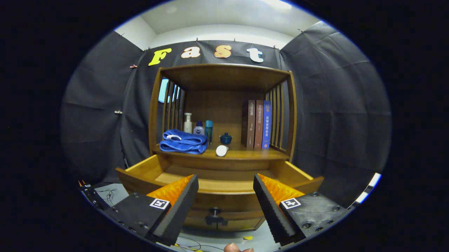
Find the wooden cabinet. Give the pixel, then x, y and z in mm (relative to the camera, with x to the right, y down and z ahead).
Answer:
[224,104], at (-17, -184, 706)

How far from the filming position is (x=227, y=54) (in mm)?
1040

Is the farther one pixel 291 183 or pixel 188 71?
pixel 188 71

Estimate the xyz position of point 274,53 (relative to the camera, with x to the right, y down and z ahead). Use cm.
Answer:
(62.7, -117.8, 107.3)

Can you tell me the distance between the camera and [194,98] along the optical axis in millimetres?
697

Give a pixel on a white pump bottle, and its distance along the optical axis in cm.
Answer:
(187, 123), 58.2 cm

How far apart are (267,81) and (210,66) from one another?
0.272 m

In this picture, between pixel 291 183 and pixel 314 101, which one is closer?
pixel 291 183

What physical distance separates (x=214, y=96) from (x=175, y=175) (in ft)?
1.856

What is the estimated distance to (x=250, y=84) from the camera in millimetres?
550

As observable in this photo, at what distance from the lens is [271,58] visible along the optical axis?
1.065m

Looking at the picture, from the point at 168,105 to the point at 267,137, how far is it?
21.01 inches

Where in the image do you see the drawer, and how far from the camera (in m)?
[217, 178], 0.412 m

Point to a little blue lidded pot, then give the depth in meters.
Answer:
(226,138), 0.604 meters

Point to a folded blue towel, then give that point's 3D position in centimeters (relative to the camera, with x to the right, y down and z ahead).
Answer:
(184,141), at (-16.2, 4.7, 40.8)

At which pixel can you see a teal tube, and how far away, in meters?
(209, 130), 0.576 meters

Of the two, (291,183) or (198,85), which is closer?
(291,183)

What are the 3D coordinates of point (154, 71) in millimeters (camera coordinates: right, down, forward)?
(-856, -809, 966)

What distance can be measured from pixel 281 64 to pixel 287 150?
1278 millimetres

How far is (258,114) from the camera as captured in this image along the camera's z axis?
0.549 meters

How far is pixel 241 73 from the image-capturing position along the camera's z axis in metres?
0.419

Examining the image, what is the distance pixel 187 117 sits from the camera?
0.582 m

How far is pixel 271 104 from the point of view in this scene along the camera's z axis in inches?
22.04
